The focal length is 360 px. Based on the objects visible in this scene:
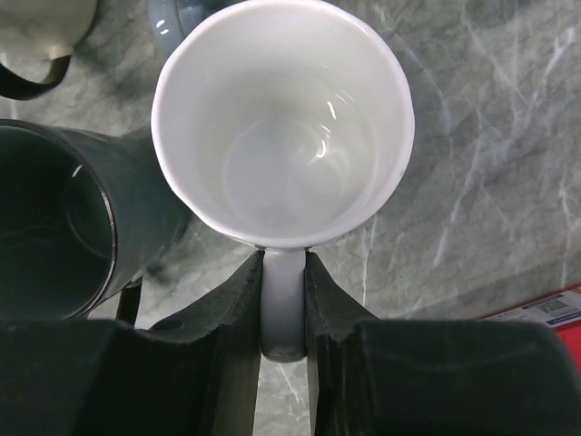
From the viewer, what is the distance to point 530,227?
21.7cm

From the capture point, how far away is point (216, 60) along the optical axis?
5.01 inches

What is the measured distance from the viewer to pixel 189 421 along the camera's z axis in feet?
0.14

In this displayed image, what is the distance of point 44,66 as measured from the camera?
0.22 m

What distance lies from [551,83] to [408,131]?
0.15 metres

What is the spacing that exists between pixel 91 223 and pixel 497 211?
0.26 m

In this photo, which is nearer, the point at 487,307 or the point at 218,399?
the point at 218,399

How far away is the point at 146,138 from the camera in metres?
0.23

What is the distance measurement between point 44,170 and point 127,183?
0.252 ft

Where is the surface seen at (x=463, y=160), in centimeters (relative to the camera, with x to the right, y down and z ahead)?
(10.0, -3.4, 21.4)

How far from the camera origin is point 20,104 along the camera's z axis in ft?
0.75

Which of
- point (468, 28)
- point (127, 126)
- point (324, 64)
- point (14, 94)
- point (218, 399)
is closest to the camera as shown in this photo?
point (218, 399)

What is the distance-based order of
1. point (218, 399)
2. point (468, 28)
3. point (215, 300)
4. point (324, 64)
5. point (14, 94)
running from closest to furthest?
point (218, 399) → point (215, 300) → point (324, 64) → point (14, 94) → point (468, 28)

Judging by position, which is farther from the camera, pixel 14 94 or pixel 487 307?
pixel 487 307

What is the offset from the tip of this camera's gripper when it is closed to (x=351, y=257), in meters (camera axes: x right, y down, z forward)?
(0.040, 0.008, 0.079)

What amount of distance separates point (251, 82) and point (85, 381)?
0.417 feet

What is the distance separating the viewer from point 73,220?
0.23m

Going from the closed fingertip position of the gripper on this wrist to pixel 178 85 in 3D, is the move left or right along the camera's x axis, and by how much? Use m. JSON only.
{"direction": "left", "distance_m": 0.035}

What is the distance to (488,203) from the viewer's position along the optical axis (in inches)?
8.53

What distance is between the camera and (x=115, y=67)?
0.22m

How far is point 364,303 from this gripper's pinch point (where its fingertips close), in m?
0.10

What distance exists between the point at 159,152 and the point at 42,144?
0.10 meters

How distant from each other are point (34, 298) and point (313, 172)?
0.15 m

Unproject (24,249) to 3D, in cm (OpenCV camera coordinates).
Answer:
(-14.7, 1.8, 19.0)

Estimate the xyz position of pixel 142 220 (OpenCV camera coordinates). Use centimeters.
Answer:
(-7.2, 0.2, 16.5)

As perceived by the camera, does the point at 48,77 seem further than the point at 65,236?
No

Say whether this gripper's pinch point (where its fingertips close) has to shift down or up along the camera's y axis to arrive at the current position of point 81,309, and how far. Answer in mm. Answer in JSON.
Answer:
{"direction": "down", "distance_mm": 22}
